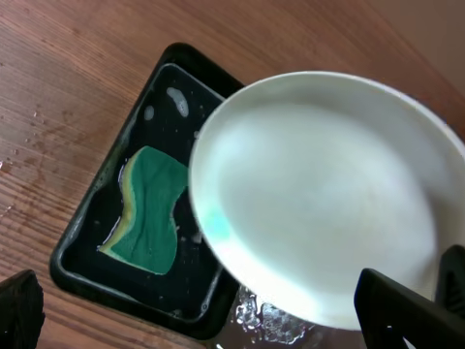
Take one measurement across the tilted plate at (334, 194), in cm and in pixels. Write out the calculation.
Physical span ≈ 17.8 cm
Edges: (209, 246), (461, 142)
Apparent span = √((461 − 209)² + (246 − 142)²) = 273 px
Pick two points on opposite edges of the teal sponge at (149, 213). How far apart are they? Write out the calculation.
Physical span ≈ 11.7 cm
Edges: (132, 266), (168, 155)
Apparent span = √((168 − 132)² + (266 − 155)²) = 117 px
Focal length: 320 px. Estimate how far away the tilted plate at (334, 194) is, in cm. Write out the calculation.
Depth = focal length × physical span ÷ apparent span = 320 × 17.8 ÷ 273 = 20.9 cm
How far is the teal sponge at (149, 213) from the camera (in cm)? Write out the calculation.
Depth = focal length × physical span ÷ apparent span = 320 × 11.7 ÷ 117 = 32.0 cm
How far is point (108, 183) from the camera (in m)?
0.32
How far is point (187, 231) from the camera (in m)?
0.35
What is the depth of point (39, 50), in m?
0.31
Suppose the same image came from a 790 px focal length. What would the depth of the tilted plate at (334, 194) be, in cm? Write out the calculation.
Depth = focal length × physical span ÷ apparent span = 790 × 17.8 ÷ 273 = 51.5 cm
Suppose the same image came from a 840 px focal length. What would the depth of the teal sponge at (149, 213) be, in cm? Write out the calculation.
Depth = focal length × physical span ÷ apparent span = 840 × 11.7 ÷ 117 = 84.0 cm
